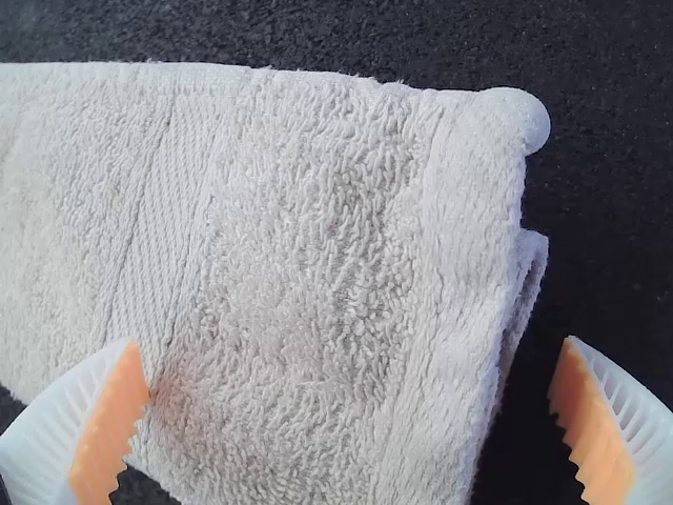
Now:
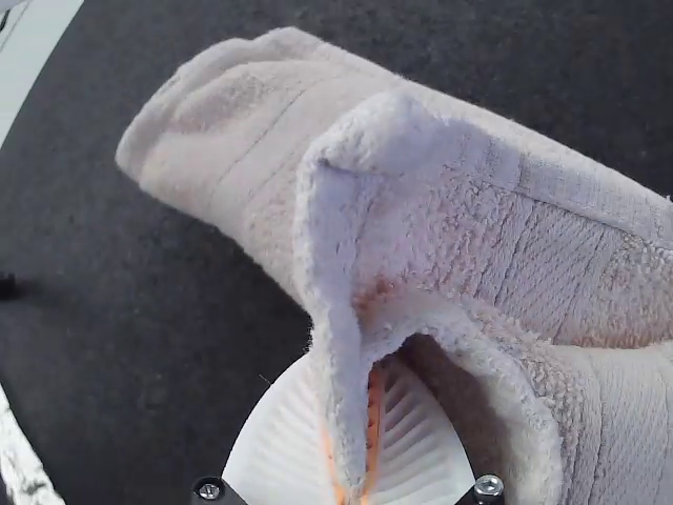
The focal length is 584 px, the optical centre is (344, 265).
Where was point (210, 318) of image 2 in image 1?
out of view
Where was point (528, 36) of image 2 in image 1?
out of view
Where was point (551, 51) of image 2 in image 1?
out of view
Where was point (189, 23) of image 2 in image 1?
out of view
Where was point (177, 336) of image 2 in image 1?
out of view
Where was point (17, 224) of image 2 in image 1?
out of view
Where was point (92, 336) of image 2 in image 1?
out of view
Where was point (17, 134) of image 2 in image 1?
out of view
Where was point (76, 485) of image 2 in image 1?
out of view
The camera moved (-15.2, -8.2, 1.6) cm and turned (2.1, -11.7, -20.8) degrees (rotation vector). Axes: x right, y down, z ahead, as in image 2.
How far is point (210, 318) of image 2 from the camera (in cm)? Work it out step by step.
In image 1: out of view, so can't triangulate
Depth ≈ 25.8 cm
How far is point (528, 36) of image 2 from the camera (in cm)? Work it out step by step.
In image 1: out of view, so can't triangulate
Depth ≈ 21.3 cm
